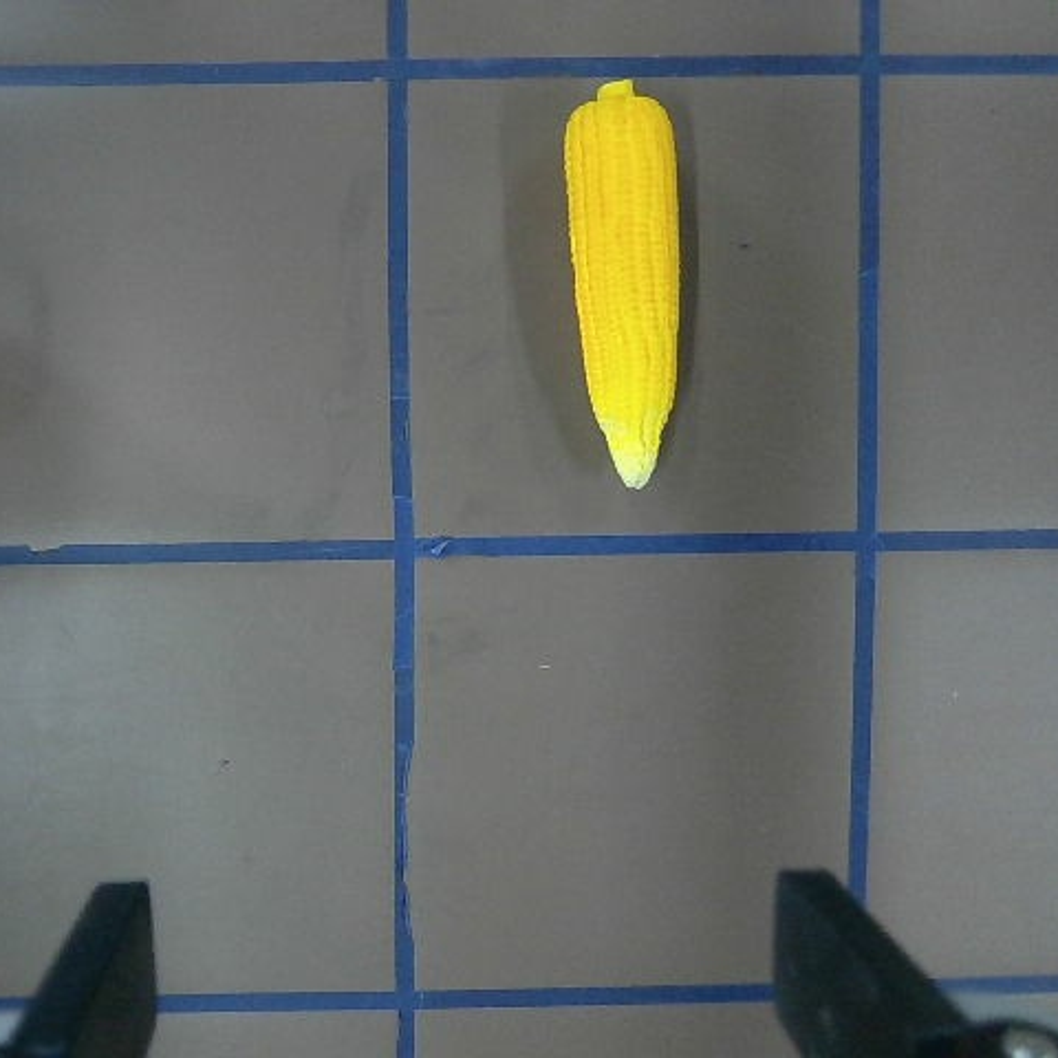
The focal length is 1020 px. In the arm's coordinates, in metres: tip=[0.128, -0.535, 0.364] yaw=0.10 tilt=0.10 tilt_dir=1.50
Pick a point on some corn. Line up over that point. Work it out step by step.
Corn: at (620, 144)
Going straight down, the gripper lands at: (400, 642)
Offset right in the image ≈ 0.106 m
Offset up in the image ≈ 0.233 m
Image right, in the arm's axes = (cos(yaw), sin(yaw)) = (cos(0.10), sin(0.10)) = (0.995, 0.100)
Image up, in the arm's axes = (-sin(yaw), cos(yaw)) = (-0.100, 0.995)
Move = offset right × image right + offset up × image up = 0.106 × (0.995, 0.100) + 0.233 × (-0.100, 0.995) = (0.082, 0.242) m
Goal = tip + move = (0.128, -0.535) + (0.082, 0.242) = (0.210, -0.293) m
Length of the move = √(0.082² + 0.242²) = 0.256 m
Already lined up (within 0.02 m)? 0.256 ≥ 0.02, so no
